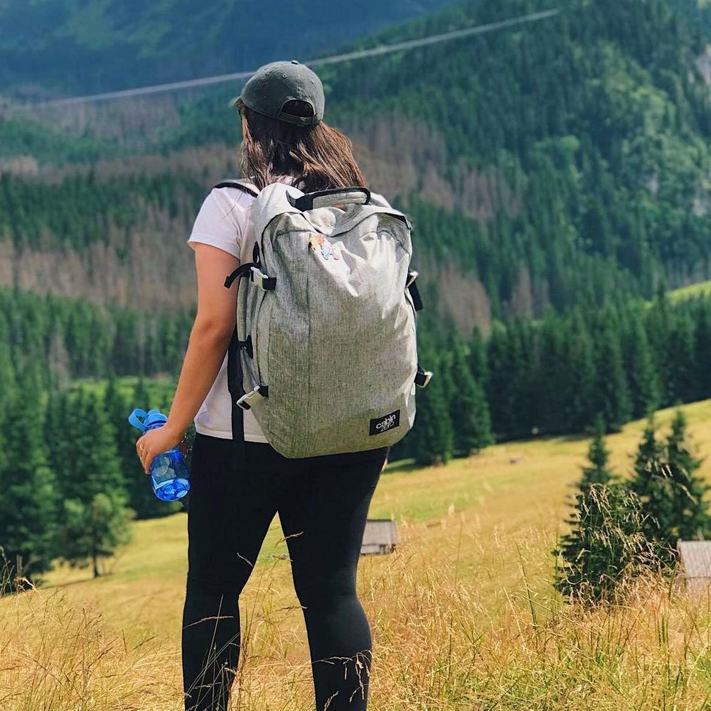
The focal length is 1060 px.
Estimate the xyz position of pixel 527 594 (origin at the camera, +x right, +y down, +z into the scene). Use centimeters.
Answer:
(69, 96, 423)

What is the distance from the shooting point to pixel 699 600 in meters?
4.52

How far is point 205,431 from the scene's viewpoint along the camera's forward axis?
3.21 m

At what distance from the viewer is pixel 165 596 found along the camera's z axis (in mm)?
24906

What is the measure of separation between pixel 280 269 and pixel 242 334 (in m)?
0.23

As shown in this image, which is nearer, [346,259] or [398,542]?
[346,259]

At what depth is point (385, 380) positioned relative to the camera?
308 cm

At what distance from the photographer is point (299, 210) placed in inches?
121

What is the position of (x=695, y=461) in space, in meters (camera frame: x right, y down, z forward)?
(14.93, 4.67, 46.56)

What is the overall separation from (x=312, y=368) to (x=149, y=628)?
3.11 meters

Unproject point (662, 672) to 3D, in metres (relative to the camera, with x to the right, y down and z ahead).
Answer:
(0.95, 0.98, 3.29)

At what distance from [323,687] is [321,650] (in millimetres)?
118

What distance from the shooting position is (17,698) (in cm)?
345

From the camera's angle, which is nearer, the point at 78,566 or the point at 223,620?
the point at 223,620

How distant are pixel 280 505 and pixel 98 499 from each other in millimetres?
71409

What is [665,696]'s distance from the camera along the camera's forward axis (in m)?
3.15

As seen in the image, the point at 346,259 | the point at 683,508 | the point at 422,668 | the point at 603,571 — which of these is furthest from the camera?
the point at 683,508

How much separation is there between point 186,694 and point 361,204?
1568mm

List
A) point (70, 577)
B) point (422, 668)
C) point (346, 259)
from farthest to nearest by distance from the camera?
1. point (70, 577)
2. point (422, 668)
3. point (346, 259)

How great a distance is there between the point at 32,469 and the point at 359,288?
75997 mm

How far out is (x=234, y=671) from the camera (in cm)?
323

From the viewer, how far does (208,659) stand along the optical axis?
10.7 feet

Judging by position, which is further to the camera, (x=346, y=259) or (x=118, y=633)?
(x=118, y=633)
